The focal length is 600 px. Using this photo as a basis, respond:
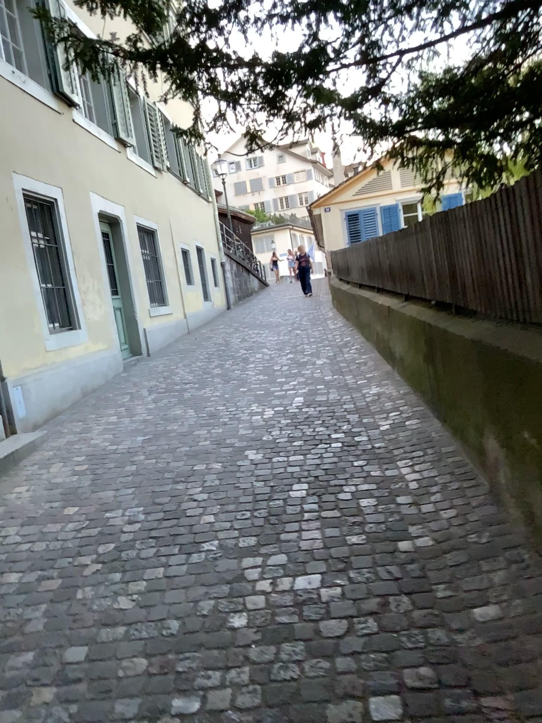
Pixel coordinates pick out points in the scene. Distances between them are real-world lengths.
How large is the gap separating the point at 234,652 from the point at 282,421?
2.81 metres

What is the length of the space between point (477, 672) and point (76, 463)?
126 inches

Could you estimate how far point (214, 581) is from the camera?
99.9 inches

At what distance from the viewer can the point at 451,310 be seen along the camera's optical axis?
3.80 metres

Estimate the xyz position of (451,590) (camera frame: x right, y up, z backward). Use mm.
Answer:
(680, -884, -2250)

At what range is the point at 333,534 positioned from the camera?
2.83 m

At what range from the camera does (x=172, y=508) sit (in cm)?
334

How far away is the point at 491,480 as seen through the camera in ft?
9.39

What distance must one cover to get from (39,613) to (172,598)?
1.77 feet

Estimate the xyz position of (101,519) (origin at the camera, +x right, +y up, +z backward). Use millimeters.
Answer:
(-919, -908, -3293)

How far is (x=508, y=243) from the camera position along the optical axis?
267 centimetres

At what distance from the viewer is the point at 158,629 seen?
88.3 inches

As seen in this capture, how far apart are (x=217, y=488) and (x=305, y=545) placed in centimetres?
93

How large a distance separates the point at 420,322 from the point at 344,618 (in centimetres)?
253

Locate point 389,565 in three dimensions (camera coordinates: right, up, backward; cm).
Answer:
(50, -87, -249)

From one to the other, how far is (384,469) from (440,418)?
78cm

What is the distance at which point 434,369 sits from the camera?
13.3 feet

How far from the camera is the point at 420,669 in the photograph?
188cm
